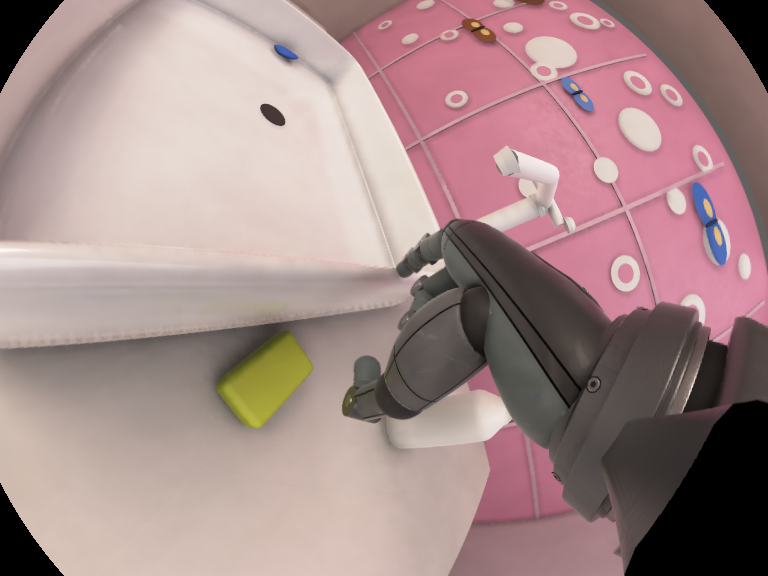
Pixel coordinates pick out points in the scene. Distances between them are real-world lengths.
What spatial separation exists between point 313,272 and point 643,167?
3.682 ft

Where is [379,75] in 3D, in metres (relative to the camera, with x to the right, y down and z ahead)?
(-0.024, -1.139, 1.065)

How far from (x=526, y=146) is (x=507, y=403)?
1.01 metres

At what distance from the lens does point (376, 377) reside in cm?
15.6

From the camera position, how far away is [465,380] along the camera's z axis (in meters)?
0.09

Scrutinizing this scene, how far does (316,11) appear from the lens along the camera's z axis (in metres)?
0.91

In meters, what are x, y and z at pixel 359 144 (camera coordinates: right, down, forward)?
(-0.058, -0.338, 0.546)

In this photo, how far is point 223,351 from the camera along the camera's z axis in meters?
0.20

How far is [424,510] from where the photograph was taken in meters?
0.33

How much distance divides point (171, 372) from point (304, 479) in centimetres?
16.5

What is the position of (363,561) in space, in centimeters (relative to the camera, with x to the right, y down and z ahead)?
(-2.6, 34.2, 19.4)

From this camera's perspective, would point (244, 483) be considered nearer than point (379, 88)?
Yes

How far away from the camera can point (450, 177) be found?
2.993 feet

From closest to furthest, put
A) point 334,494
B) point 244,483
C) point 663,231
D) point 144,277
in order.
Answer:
point 144,277 → point 244,483 → point 334,494 → point 663,231

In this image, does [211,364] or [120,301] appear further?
[211,364]

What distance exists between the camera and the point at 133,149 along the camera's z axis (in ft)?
0.45

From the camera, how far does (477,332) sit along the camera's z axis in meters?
0.08

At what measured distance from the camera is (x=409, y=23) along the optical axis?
3.140 feet

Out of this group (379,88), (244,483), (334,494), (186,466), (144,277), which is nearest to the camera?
(144,277)

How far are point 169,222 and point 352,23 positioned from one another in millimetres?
1939

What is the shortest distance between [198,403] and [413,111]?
1.24 metres

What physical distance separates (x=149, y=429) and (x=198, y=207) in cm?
20.0

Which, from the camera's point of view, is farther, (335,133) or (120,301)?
(335,133)
